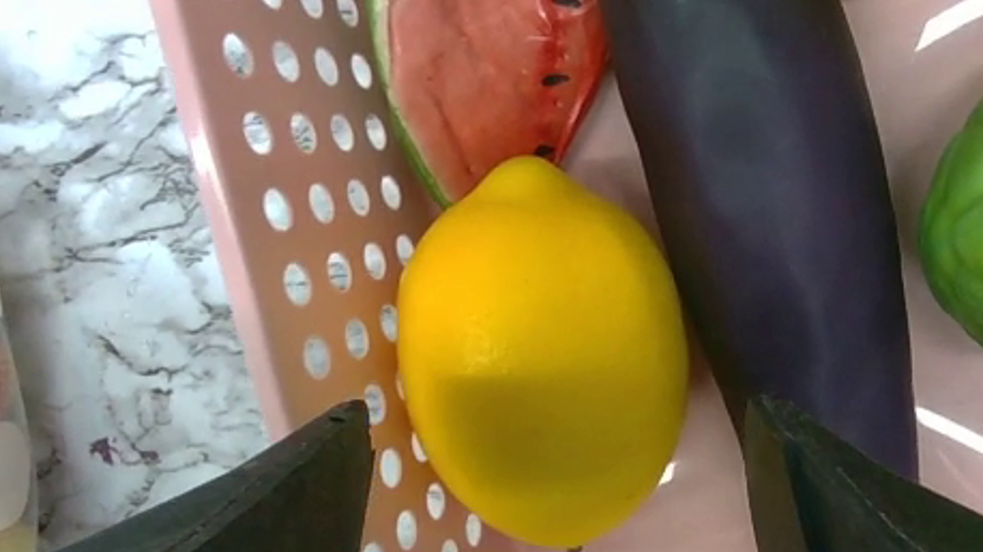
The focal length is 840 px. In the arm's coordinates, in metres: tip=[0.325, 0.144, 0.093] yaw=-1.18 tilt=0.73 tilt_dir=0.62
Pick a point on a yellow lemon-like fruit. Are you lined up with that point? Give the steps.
Yellow lemon-like fruit: pixel (541, 349)
Spot straight below the gripper: (585, 393)
Gap right in the picture ≈ -0.008 m
Gap up in the picture ≈ 0.009 m
Picture right, in the arm's axes = (cos(yaw), sin(yaw)) = (cos(-1.18), sin(-1.18)) = (0.381, -0.925)
Picture up, in the arm's axes = (-sin(yaw), cos(yaw)) = (0.925, 0.381)
Move = gap right · picture right + gap up · picture up = -0.008 · (0.381, -0.925) + 0.009 · (0.925, 0.381) = (0.005, 0.011) m
New position = tip + move = (0.325, 0.144) + (0.005, 0.011) = (0.330, 0.155) m
Length of the move = √(0.005² + 0.011²) = 0.012 m
Lined up (within 0.02 m)? 0.012 < 0.02, so yes
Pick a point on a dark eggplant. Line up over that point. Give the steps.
Dark eggplant: pixel (728, 35)
Spot straight below the gripper: (585, 393)
Gap right in the picture ≈ 0.027 m
Gap up in the picture ≈ 0.069 m
Picture right, in the arm's axes = (cos(yaw), sin(yaw)) = (cos(-1.18), sin(-1.18)) = (0.381, -0.925)
Picture up, in the arm's axes = (-sin(yaw), cos(yaw)) = (0.925, 0.381)
Move = gap right · picture right + gap up · picture up = 0.027 · (0.381, -0.925) + 0.069 · (0.925, 0.381) = (0.074, 0.001) m
New position = tip + move = (0.325, 0.144) + (0.074, 0.001) = (0.399, 0.145) m
Length of the move = √(0.074² + 0.001²) = 0.074 m
Lined up to begin with (within 0.02 m)? 0.074 ≥ 0.02, so no
